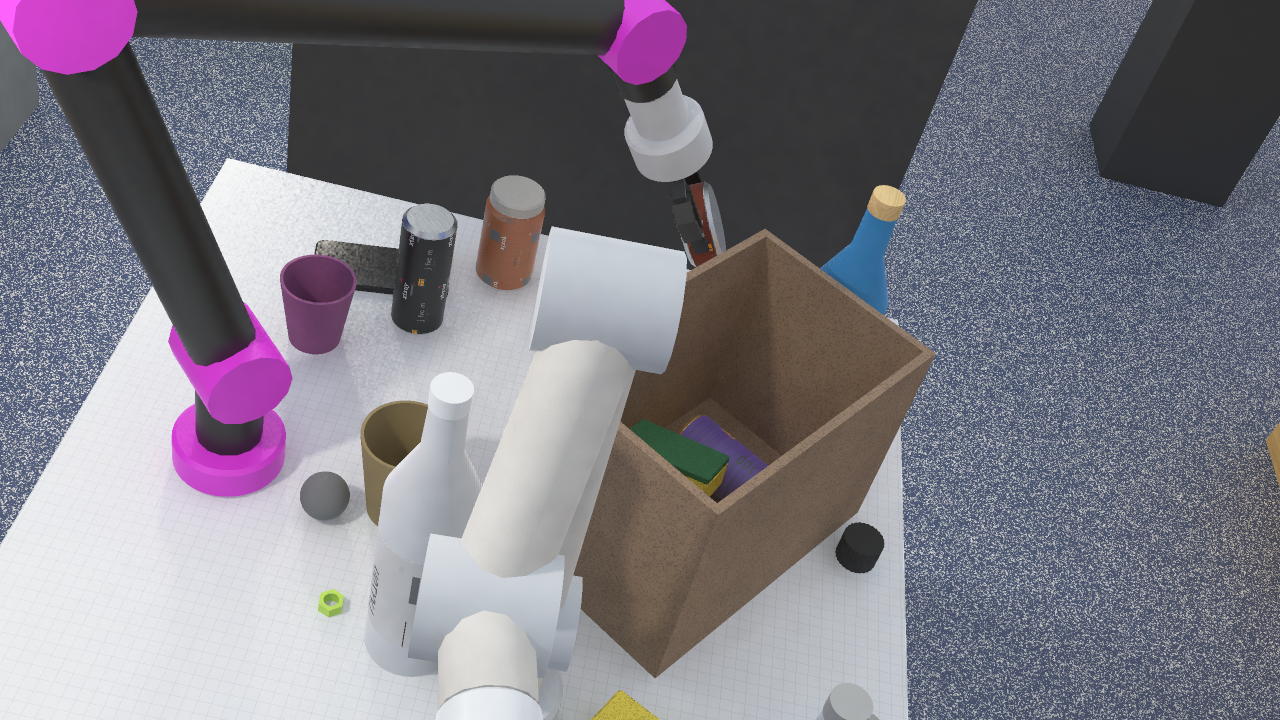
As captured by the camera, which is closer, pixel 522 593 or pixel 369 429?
pixel 522 593

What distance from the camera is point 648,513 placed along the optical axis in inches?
43.59

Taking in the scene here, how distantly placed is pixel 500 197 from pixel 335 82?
49.9 cm

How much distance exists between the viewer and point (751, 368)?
54.80 inches

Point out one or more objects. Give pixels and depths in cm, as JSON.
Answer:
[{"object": "ball", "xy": [324, 495], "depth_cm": 121.5}, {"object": "jar", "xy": [510, 232], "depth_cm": 144.6}]

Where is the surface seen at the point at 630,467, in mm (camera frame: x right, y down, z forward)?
(-7, 84, 1098)

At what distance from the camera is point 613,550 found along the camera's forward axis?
3.810 feet

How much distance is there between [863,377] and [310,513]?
0.51 m

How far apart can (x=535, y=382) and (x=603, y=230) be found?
1.15 m

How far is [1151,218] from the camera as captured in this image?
3.22 meters

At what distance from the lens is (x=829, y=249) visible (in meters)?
1.91

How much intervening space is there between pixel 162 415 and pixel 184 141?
5.069ft

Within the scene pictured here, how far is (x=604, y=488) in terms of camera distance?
1.13 meters

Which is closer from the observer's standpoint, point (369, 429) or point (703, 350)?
point (369, 429)

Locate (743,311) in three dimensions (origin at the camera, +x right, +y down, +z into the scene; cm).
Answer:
(10.0, -4.7, 136.7)

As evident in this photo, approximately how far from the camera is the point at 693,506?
106.4 cm

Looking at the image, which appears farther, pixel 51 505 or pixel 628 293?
pixel 51 505

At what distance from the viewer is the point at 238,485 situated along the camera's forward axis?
1.23 meters
